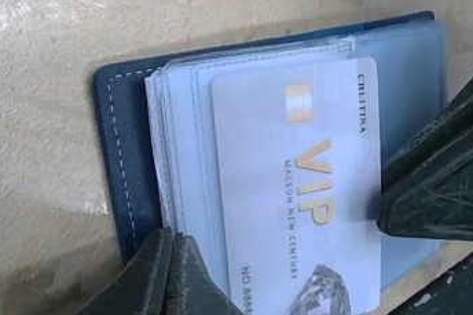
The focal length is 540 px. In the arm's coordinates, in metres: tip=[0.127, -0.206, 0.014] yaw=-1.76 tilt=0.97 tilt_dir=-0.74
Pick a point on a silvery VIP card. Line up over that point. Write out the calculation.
Silvery VIP card: pixel (297, 127)
Going straight down, the gripper lands at: (159, 240)
Gap right in the image ≈ 0.035 m
Gap up in the image ≈ 0.032 m
Image right, in the arm's axes = (cos(yaw), sin(yaw)) = (cos(-1.76), sin(-1.76)) = (-0.188, -0.982)
Image up, in the arm's axes = (-sin(yaw), cos(yaw)) = (0.982, -0.188)
Move = gap right × image right + gap up × image up = 0.035 × (-0.188, -0.982) + 0.032 × (0.982, -0.188) = (0.025, -0.040) m
Target = tip + move = (0.127, -0.206) + (0.025, -0.040) = (0.152, -0.246) m
Distance to move = √(0.025² + (-0.040)²) = 0.047 m
Lined up before moving (within 0.02 m)? 0.047 ≥ 0.02, so no
